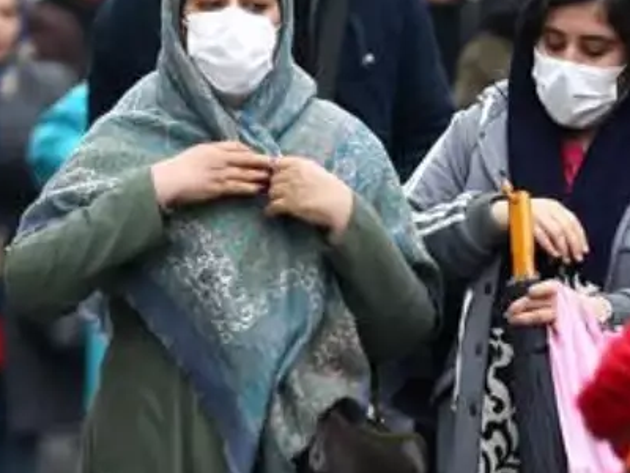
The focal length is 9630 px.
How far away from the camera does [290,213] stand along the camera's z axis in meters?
15.7

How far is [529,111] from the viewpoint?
16077 mm

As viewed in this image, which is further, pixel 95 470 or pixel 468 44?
pixel 468 44

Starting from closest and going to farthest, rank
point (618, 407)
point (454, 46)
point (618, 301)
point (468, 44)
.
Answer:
1. point (618, 407)
2. point (618, 301)
3. point (468, 44)
4. point (454, 46)

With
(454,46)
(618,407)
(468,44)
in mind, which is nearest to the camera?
(618,407)

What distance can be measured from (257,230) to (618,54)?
2.18 feet

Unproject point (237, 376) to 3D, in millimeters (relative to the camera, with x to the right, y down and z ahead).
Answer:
(-128, 229, 15831)

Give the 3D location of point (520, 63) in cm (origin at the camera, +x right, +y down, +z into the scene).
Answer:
(34, -29, 1599)

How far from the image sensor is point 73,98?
72.8ft

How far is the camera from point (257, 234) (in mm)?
15910

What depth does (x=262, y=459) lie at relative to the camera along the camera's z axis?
15930mm

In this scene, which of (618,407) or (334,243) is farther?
(334,243)

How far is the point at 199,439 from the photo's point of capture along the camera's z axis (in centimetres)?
1593

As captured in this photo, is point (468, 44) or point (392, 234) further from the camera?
point (468, 44)

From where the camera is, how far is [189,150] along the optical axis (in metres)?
15.7

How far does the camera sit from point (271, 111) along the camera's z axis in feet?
52.6

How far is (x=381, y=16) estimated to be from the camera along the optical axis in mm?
18708

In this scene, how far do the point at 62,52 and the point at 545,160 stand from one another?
567 inches

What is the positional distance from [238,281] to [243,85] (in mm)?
331

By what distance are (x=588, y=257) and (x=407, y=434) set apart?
42 cm

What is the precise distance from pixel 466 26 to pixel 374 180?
40.6 feet

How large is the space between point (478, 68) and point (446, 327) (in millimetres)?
6468

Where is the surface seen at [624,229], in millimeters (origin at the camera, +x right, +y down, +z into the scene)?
(509, -12, 15846)
